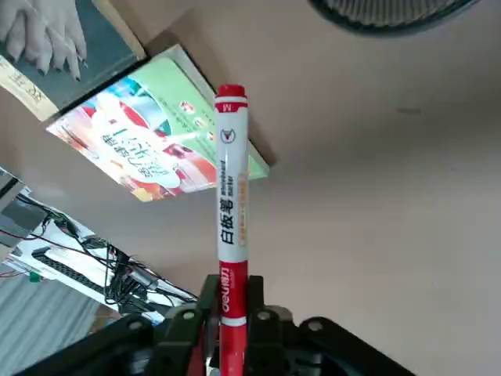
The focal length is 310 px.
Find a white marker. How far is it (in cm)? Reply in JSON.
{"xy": [232, 189], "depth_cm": 12.4}
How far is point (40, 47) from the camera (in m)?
0.31
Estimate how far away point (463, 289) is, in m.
0.46
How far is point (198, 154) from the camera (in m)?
0.37
